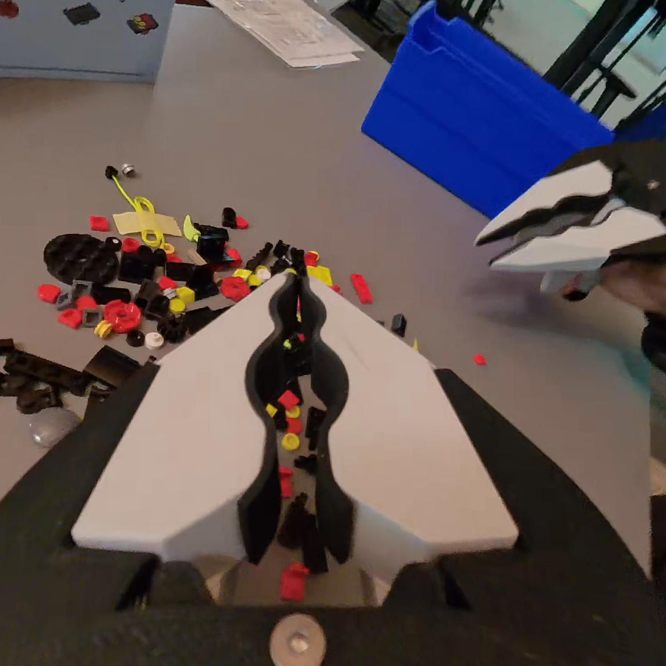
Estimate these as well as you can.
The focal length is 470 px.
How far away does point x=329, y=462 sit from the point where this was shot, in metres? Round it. ~0.08 metres
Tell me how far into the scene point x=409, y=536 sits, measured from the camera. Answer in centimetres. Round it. ~7 centimetres
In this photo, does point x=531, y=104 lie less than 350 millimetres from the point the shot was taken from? no
